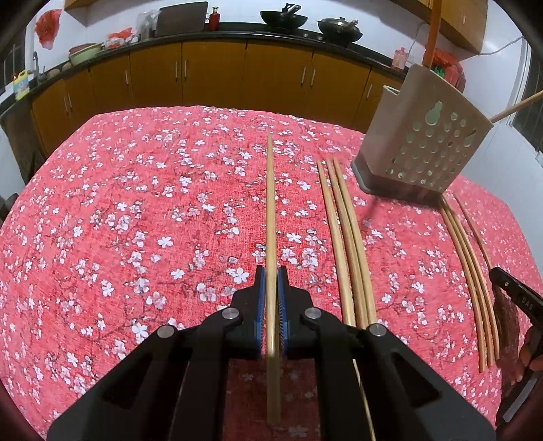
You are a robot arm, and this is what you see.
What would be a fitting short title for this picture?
Chopsticks on a patterned tablecloth
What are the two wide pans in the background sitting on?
The dark kitchen countertop
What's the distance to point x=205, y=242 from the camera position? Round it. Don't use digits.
fourteen centimetres
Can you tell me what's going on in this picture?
A black gripper is positioned over a slim wooden stick on a red-and-white patterned tablecloth, with more sticks and a tilted beige holder nearby and a kitchen counter behind.
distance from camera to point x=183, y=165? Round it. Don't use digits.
nineteen centimetres
